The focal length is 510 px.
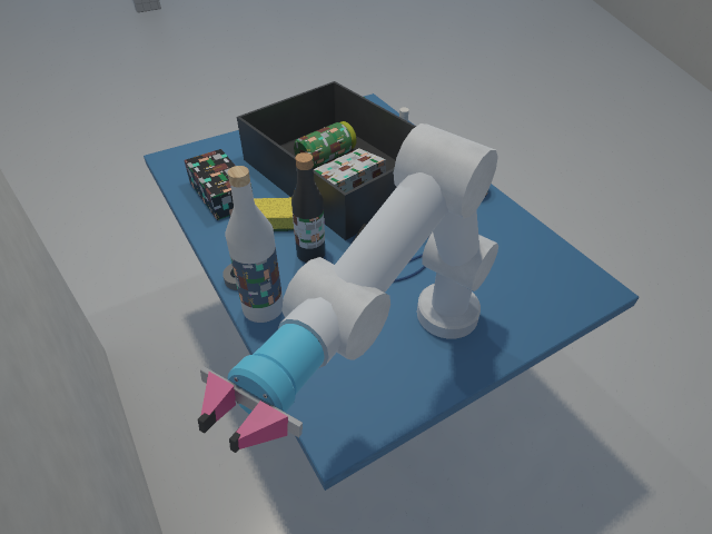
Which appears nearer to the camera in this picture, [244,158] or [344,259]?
[344,259]

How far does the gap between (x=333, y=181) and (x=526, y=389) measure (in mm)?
921

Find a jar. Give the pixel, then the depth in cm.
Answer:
(327, 142), 123.1 cm

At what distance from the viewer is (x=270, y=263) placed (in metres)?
0.842

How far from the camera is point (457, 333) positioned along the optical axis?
34.97 inches

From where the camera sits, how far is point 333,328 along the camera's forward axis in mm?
536

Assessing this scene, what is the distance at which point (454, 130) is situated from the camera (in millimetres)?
2659

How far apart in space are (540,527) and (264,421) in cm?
112.9

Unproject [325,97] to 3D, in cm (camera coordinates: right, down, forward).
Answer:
(-8.1, -45.2, 135.2)

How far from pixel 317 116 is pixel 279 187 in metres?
0.282

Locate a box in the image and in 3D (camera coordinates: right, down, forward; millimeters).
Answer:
(353, 169), at (-6, -226, 1175)

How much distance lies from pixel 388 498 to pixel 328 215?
2.542ft

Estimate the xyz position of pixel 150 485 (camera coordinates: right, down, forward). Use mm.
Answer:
(-544, 579, 1356)

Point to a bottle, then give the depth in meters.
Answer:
(253,253), 0.804 meters

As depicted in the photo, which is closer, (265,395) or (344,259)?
(265,395)

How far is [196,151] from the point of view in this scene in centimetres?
131.9

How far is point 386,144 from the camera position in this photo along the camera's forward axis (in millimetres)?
1295

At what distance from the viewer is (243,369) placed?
472 mm

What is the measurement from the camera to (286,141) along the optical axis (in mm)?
1347
